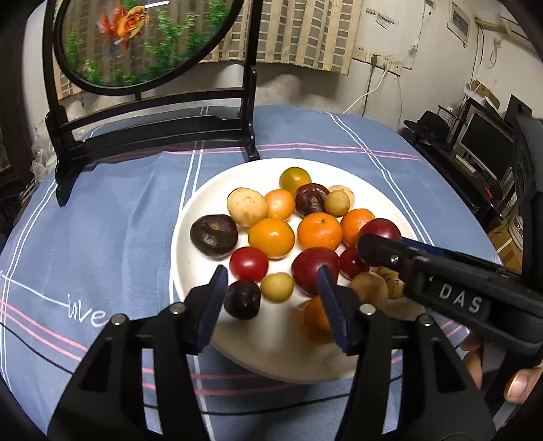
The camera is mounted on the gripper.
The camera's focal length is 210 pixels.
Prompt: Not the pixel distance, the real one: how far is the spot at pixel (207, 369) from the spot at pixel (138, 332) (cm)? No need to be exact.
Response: About 9 cm

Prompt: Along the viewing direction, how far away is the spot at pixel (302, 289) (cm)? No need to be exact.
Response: About 16 cm

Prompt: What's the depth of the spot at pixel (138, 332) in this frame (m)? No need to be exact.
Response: About 0.06 m

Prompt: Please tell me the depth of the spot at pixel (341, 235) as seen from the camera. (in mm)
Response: About 196 mm

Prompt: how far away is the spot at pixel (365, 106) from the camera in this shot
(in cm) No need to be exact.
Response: About 90 cm

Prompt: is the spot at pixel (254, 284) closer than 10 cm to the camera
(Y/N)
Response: N

